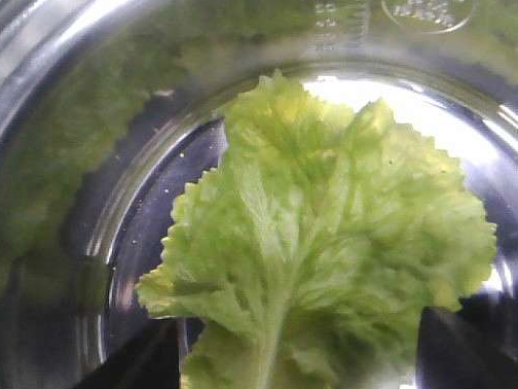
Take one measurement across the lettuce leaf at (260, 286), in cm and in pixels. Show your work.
Physical span ≈ 7.7 cm
Opposite edges: (173, 221), (395, 387)
Apparent span = √((395 - 173)² + (387 - 221)²) = 277 px
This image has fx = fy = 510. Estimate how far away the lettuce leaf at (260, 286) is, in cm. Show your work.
Depth = focal length × physical span / apparent span = 510 × 7.7 / 277 = 14.2 cm
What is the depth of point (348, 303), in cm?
13.1
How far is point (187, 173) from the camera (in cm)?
20.3
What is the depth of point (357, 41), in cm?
15.8
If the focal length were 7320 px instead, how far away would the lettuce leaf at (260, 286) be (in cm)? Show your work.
Depth = focal length × physical span / apparent span = 7320 × 7.7 / 277 = 203.5 cm
